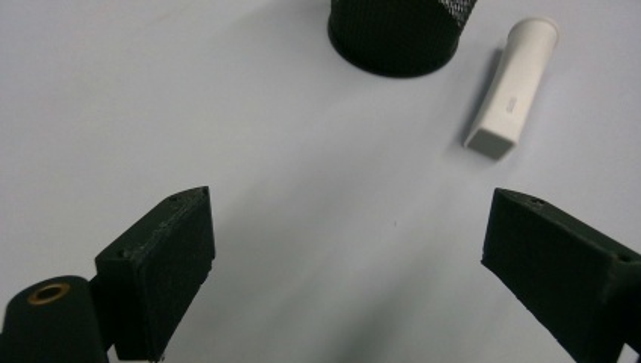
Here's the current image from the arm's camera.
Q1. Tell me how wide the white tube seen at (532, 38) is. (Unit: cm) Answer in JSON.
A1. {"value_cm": 2.1}

